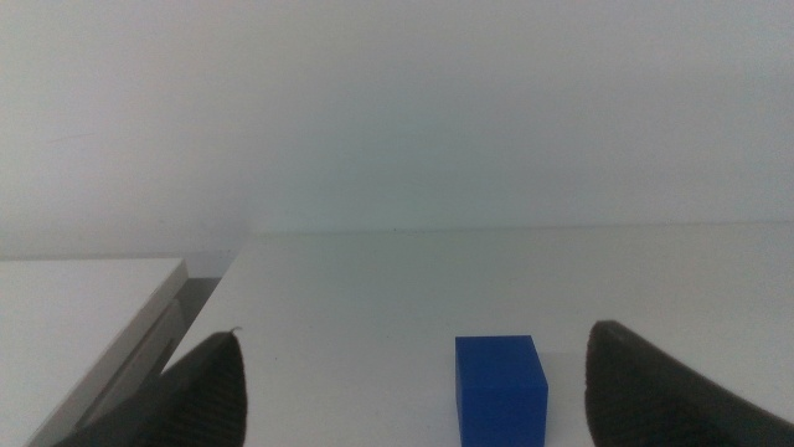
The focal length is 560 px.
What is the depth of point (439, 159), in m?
0.611
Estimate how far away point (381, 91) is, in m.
0.584
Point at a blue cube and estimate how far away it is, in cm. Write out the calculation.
Pixel: (500, 379)
Edges: (457, 391), (547, 391)
Size in pixels = 547 - 457 = 90 px
Physical size ≈ 5.0 cm
Depth = focal length * physical size / size in pixels = 560 * 5.0 / 90 = 31.1 cm
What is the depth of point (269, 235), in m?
0.654
